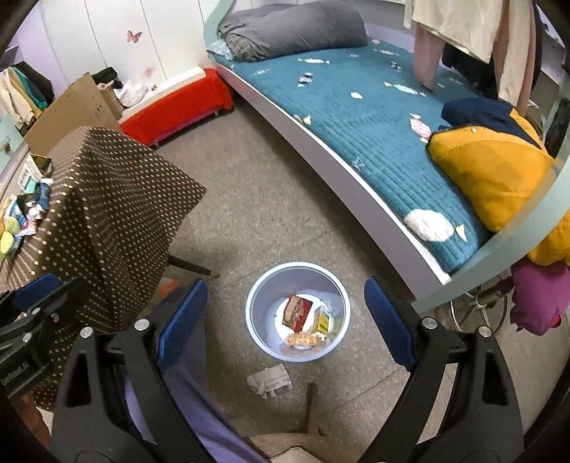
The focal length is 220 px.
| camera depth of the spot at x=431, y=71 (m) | 0.556 |
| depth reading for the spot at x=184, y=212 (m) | 0.480 |
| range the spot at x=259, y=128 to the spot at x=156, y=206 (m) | 1.045 |
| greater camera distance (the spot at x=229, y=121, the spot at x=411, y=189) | spot at x=229, y=121 |
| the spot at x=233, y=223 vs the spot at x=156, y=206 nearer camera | spot at x=156, y=206 |
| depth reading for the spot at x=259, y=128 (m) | 1.300 |
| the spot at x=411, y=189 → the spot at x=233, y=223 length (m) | 0.733 |
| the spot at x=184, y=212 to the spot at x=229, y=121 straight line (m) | 1.154 |
